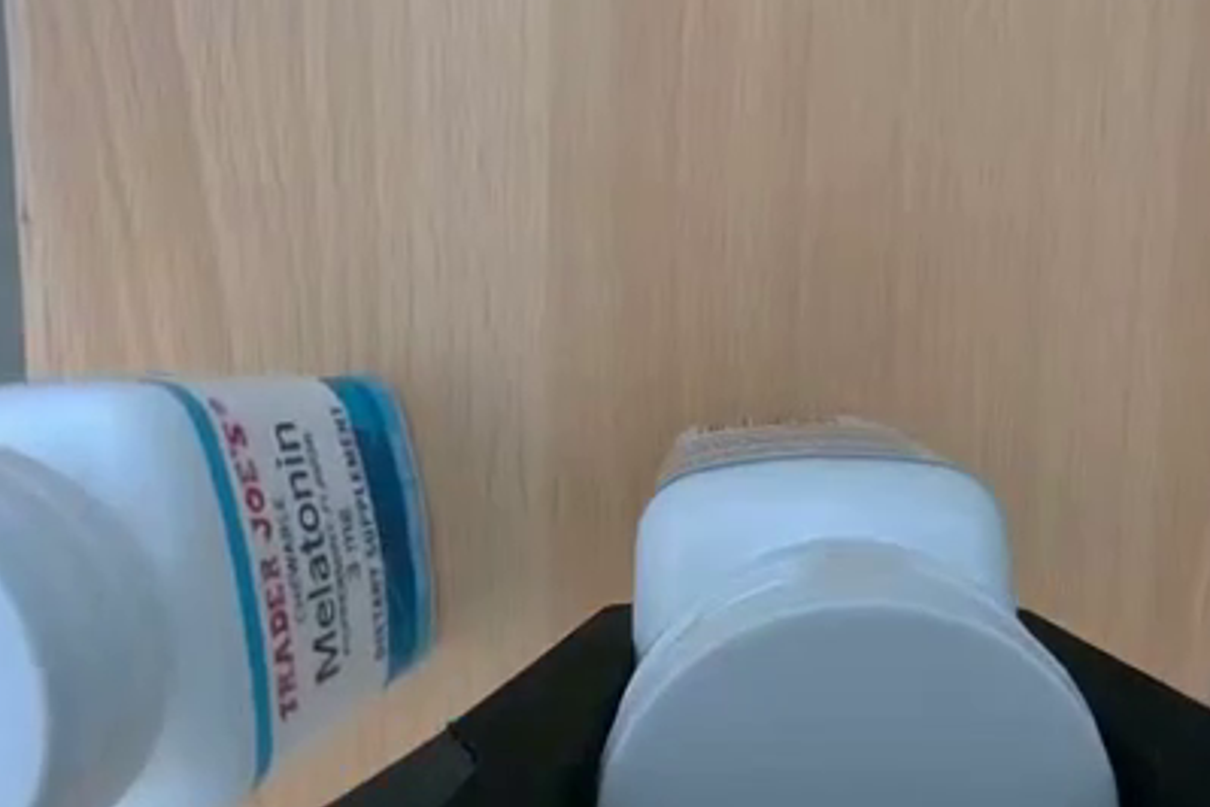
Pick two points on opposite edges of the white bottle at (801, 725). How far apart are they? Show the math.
Actual size ≈ 3.4 cm
Edges: (617, 725), (1093, 725)
Size in the image = 1093 − 617 = 476 px
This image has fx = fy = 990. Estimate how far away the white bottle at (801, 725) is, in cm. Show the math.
Depth = focal length × actual size / size in the image = 990 × 3.4 / 476 = 7.1 cm
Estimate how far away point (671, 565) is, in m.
0.086
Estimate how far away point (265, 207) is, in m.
0.149
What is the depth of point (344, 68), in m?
0.146
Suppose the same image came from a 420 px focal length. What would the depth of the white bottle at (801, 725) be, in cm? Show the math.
Depth = focal length × actual size / size in the image = 420 × 3.4 / 476 = 3.0 cm
